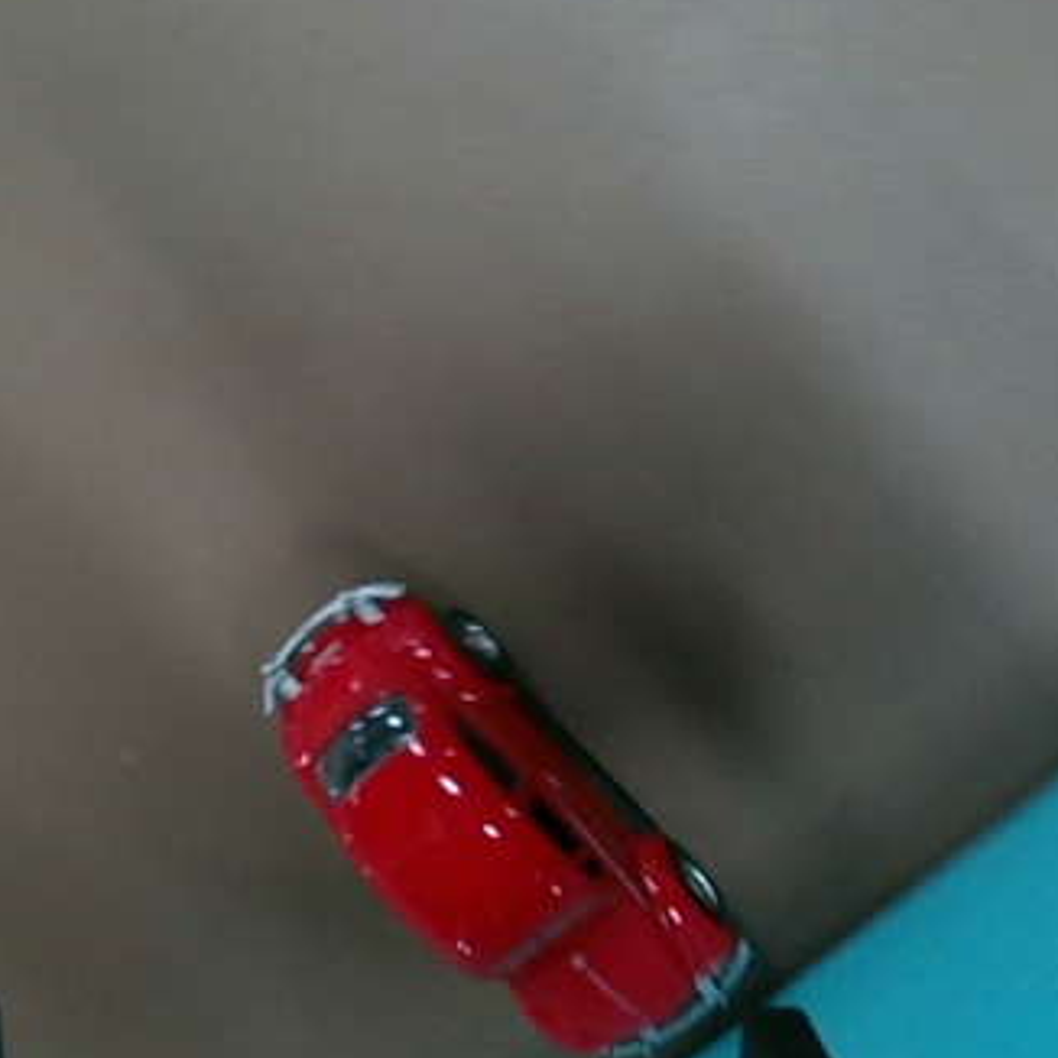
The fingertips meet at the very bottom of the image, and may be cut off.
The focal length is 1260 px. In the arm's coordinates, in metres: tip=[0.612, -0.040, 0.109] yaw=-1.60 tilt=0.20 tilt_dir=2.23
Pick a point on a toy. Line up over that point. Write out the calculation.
Toy: pixel (462, 799)
Going straight down, the gripper lands at: (457, 828)
Offset right in the picture ≈ 0.001 m
Offset up in the picture ≈ 0.005 m
Picture right, in the arm's axes = (cos(yaw), sin(yaw)) = (cos(-1.60), sin(-1.60)) = (-0.029, -1.000)
Picture up, in the arm's axes = (-sin(yaw), cos(yaw)) = (1.000, -0.029)
Move = offset right × picture right + offset up × picture up = 0.001 × (-0.029, -1.000) + 0.005 × (1.000, -0.029) = (0.005, -0.001) m
New position = tip + move = (0.612, -0.040) + (0.005, -0.001) = (0.617, -0.041) m
Distance to move = √(0.005² + (-0.001)²) = 0.005 m
Lined up already (within 0.02 m)? 0.005 < 0.02, so yes
